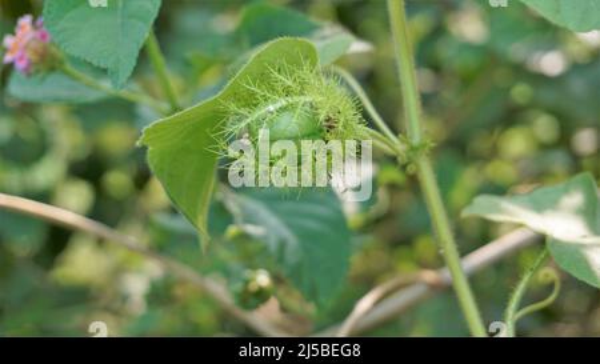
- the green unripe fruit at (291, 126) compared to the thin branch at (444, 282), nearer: green unripe fruit
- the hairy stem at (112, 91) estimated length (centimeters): 4
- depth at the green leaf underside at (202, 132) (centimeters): 46
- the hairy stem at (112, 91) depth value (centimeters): 56
